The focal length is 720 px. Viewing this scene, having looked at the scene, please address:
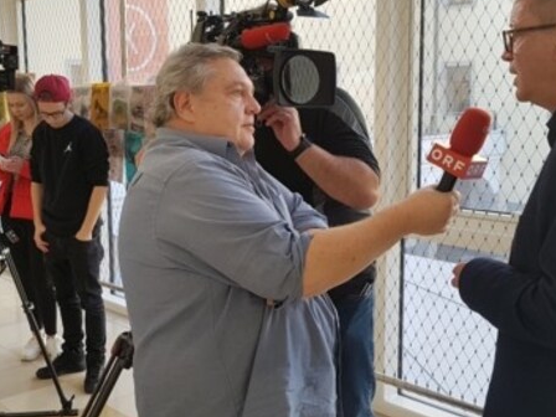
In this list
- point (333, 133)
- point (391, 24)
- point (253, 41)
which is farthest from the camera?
point (391, 24)

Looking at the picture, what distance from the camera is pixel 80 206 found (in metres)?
3.18

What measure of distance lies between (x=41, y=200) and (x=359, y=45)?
5.33 feet

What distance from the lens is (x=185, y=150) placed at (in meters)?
1.24

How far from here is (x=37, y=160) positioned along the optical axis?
331 cm

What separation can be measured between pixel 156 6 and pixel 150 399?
3.32m

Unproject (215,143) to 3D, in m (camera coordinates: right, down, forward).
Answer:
(-0.11, -0.12, 1.28)

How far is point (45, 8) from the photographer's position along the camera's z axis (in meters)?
5.10

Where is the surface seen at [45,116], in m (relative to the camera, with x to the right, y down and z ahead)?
(-1.04, -0.41, 3.15)

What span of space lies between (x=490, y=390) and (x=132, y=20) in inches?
134

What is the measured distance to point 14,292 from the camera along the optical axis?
5.00 m

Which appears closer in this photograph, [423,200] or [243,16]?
[423,200]

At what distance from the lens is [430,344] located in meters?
3.14

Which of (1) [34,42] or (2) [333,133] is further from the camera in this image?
(1) [34,42]

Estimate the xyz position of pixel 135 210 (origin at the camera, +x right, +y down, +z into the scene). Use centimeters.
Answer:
(-24, 0, 122)

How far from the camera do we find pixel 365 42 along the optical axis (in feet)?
10.2

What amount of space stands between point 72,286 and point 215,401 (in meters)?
2.35

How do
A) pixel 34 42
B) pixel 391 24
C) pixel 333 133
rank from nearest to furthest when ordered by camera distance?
pixel 333 133
pixel 391 24
pixel 34 42

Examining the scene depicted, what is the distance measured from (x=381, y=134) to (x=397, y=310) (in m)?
0.74

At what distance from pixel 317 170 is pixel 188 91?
1.78 feet

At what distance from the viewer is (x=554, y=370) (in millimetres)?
1219

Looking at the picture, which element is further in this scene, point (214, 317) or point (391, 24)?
point (391, 24)

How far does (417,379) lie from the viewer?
3.10 meters
